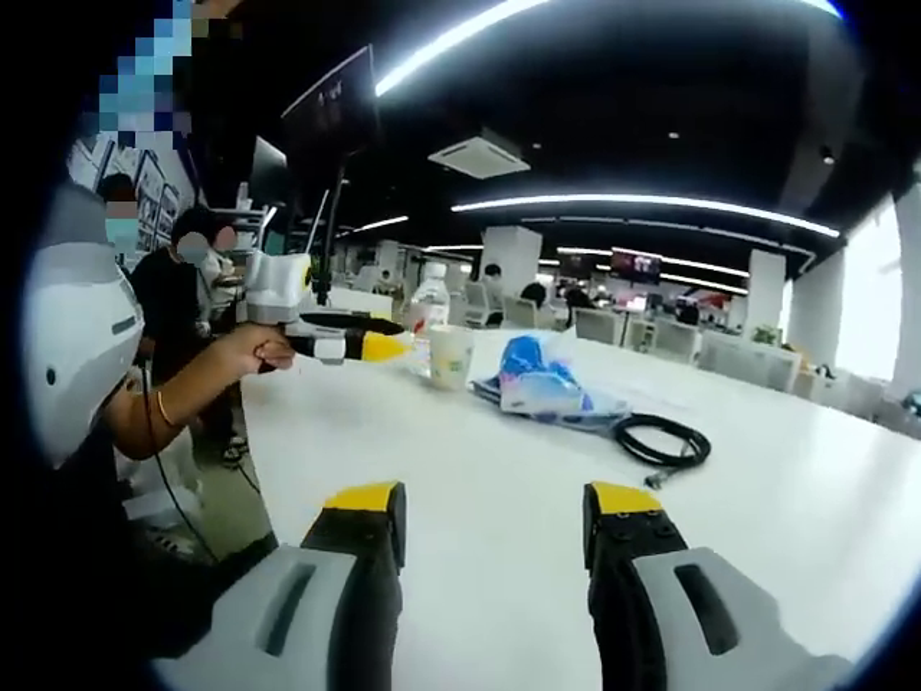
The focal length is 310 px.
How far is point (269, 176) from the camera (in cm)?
114.1
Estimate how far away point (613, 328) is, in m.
2.470
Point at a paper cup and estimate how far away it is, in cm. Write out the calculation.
Position in the image: (449, 341)
Endpoints: (450, 326), (450, 389)
Span in the image = 389 - 326 = 63 px
True span ≈ 9.1 cm
Distance = focal length × true span / span in the image = 310 × 9.1 / 63 = 44.8 cm
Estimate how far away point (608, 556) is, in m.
0.064
